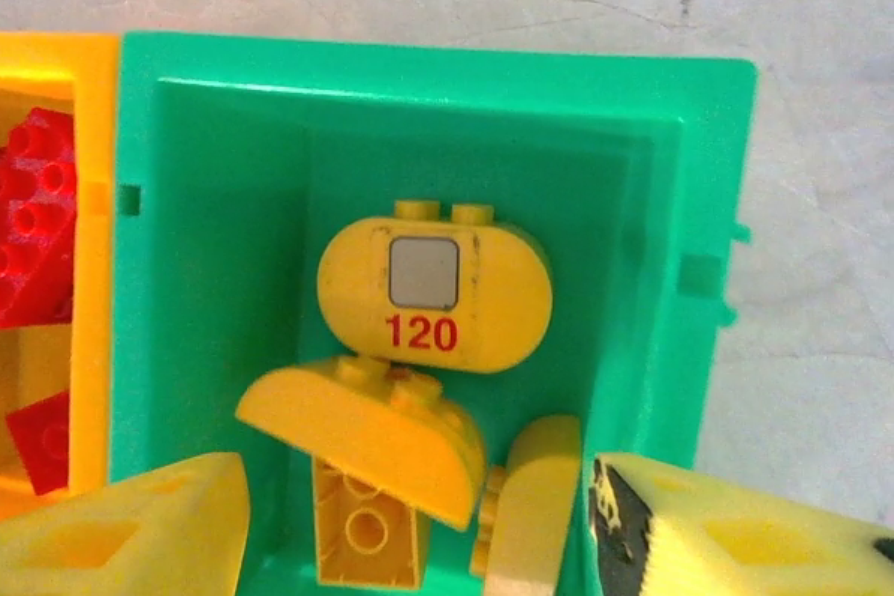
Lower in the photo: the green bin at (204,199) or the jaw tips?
The jaw tips
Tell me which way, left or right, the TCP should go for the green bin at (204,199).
Left
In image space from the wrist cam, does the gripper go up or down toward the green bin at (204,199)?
Up
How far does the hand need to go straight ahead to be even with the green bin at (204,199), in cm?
6.5 centimeters
